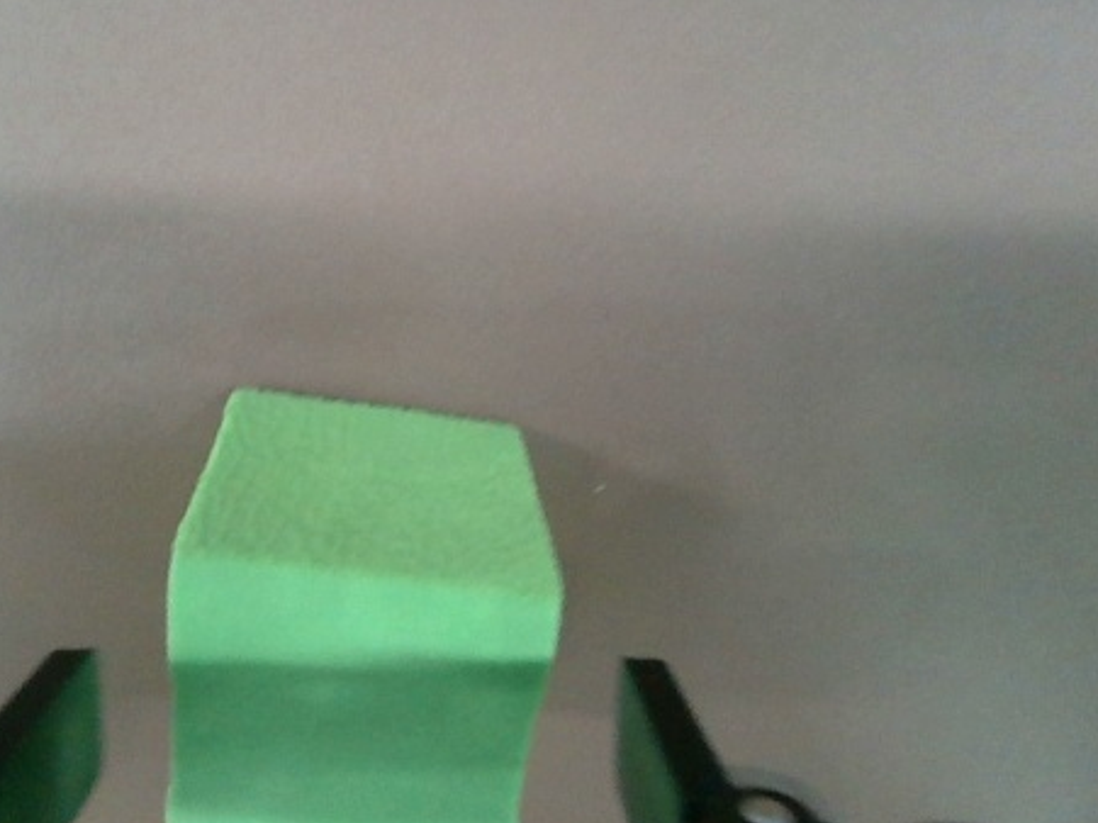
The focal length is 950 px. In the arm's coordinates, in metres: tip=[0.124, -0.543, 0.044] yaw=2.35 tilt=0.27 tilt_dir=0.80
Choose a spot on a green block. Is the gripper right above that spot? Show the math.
Green block: at (366, 585)
Spot straight below the gripper: (359, 710)
Gap right in the picture ≈ 0.003 m
Gap up in the picture ≈ 0.036 m
Picture right, in the arm's axes = (cos(yaw), sin(yaw)) = (cos(2.35), sin(2.35)) = (-0.703, 0.711)
Picture up, in the arm's axes = (-sin(yaw), cos(yaw)) = (-0.711, -0.703)
Move = gap right × picture right + gap up × picture up = 0.003 × (-0.703, 0.711) + 0.036 × (-0.711, -0.703) = (-0.028, -0.023) m
Target = tip + move = (0.124, -0.543) + (-0.028, -0.023) = (0.096, -0.566) m
Distance to move = √((-0.028)² + (-0.023)²) = 0.036 m
Lined up (within 0.02 m)? 0.036 ≥ 0.02, so no
